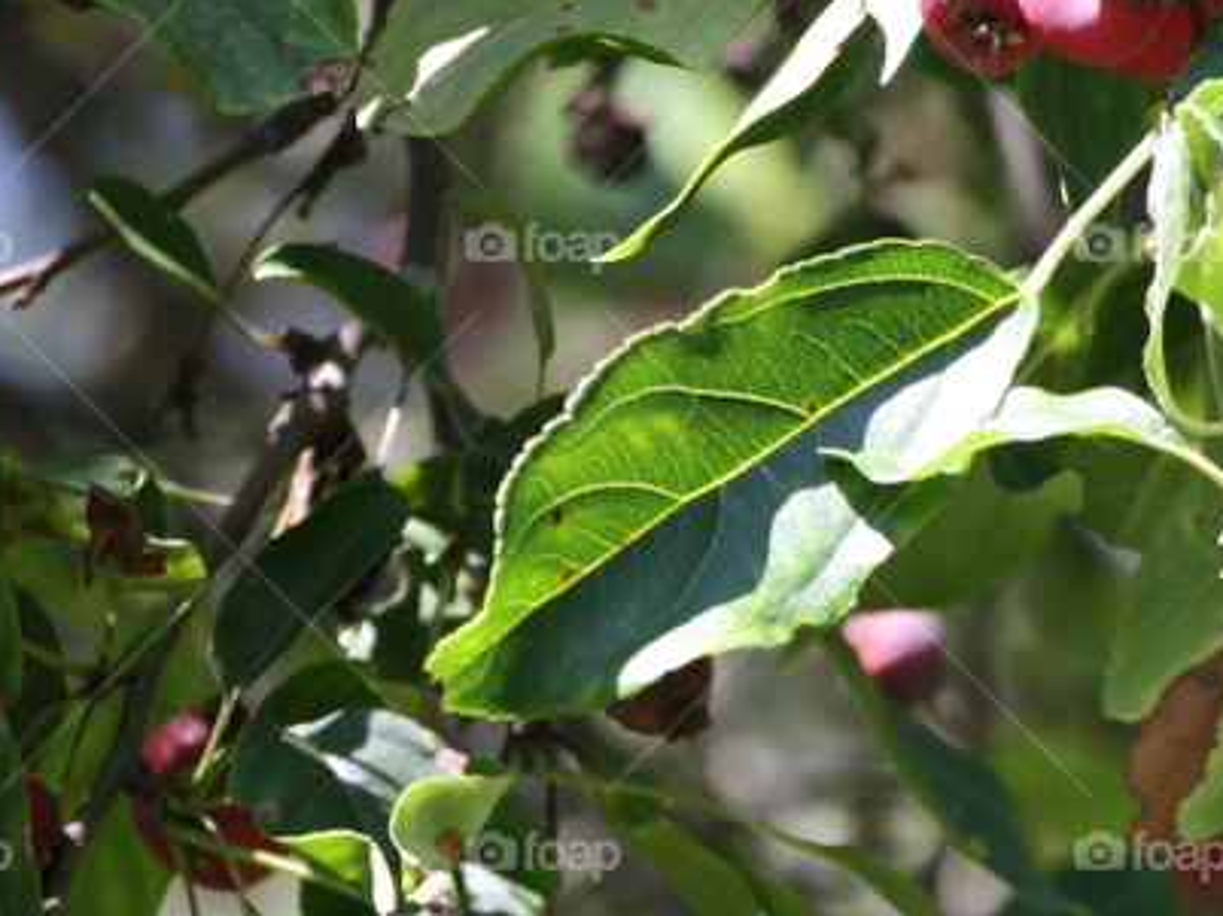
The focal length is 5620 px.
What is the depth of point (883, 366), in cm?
58.3
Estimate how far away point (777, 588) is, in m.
0.561
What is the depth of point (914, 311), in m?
0.585
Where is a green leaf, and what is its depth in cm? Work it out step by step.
Pixel: (728, 479)
Opposite edges: (454, 698), (987, 269)
Apparent size = √((987 - 454)² + (698 - 269)²) = 684 px
True size ≈ 6.9 cm
Distance from the camera = focal length · true size / apparent size = 5620 · 6.9 / 684 = 56.7 cm
